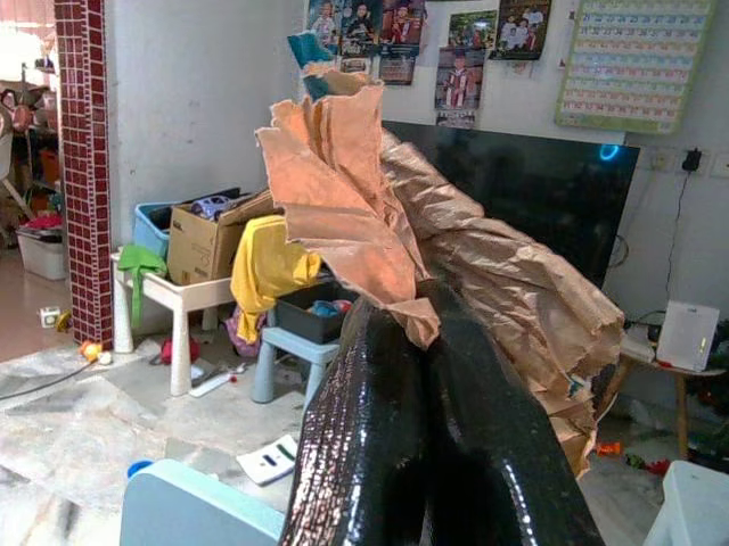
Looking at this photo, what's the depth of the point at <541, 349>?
approximately 4 inches
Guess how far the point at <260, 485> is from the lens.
approximately 47 inches
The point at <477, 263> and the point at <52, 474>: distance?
approximately 55 inches
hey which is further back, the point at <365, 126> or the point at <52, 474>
the point at <52, 474>
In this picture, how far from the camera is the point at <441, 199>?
approximately 4 inches
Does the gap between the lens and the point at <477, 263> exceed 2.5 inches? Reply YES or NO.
YES
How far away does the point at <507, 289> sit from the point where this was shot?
approximately 4 inches
